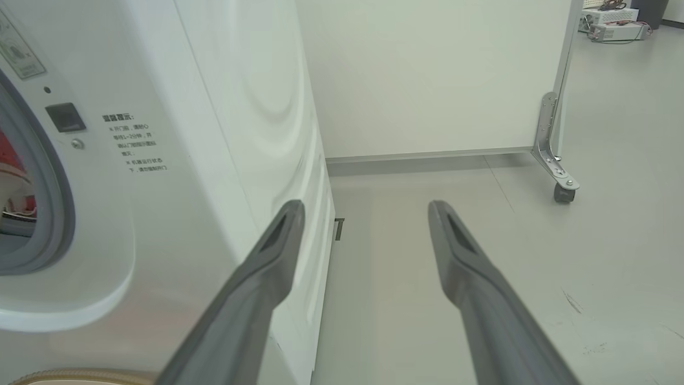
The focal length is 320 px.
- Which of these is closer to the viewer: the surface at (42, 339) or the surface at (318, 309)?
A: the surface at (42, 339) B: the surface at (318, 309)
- A
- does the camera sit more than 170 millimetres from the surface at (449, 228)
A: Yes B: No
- B
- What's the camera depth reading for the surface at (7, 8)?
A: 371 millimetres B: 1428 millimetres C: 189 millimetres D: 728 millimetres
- C
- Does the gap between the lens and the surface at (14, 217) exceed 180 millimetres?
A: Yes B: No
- A
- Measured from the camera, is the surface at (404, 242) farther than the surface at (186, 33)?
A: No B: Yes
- B
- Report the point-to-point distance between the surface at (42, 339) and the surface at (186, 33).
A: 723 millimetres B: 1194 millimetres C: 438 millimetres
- C
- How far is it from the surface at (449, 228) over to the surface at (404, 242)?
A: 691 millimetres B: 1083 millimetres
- A
